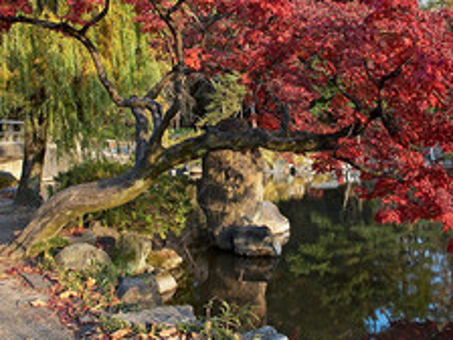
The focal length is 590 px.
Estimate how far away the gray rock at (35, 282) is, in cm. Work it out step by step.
Endpoints: (21, 274), (49, 288)
Physical span ≈ 32.0 cm
Span in pixels = √((49 − 21)² + (288 − 274)²) = 31 px
Depth = focal length × physical span ÷ span in pixels = 590 × 32.0 ÷ 31 = 609.0 cm
